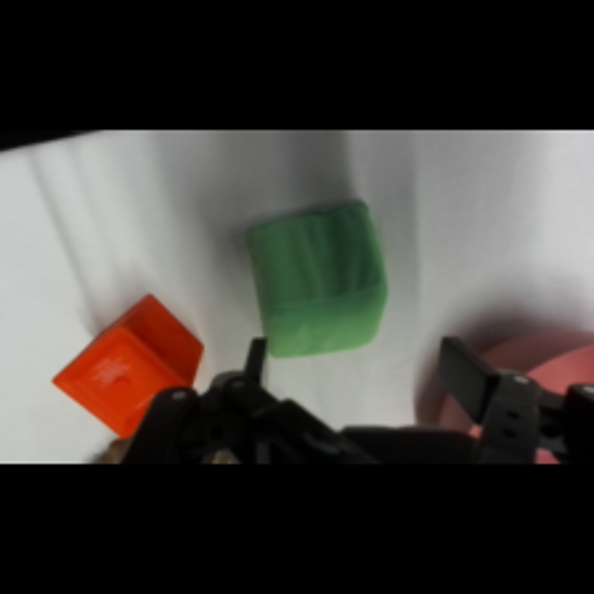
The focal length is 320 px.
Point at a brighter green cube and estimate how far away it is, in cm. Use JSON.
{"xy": [319, 277], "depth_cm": 18.7}
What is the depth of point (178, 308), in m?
0.226
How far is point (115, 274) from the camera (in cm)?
21.3
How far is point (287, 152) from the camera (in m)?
0.199
